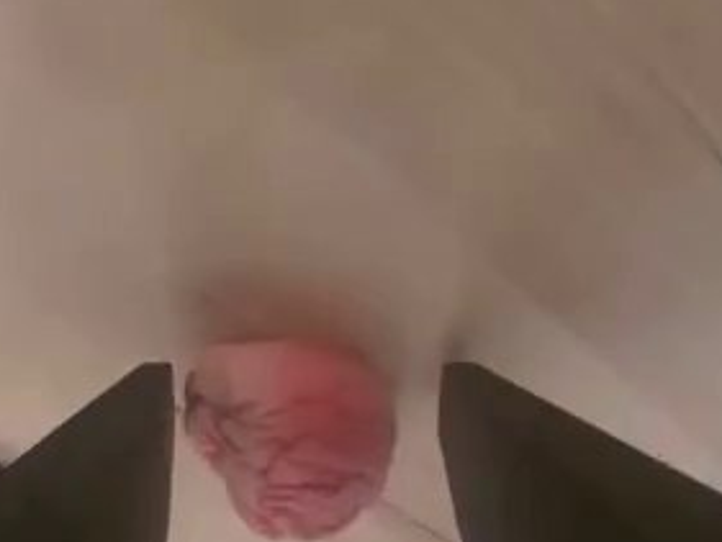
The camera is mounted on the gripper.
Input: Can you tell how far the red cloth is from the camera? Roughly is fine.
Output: In camera coordinates, the red cloth has a depth of 10 cm.
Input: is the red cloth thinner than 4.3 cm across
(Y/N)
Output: Y
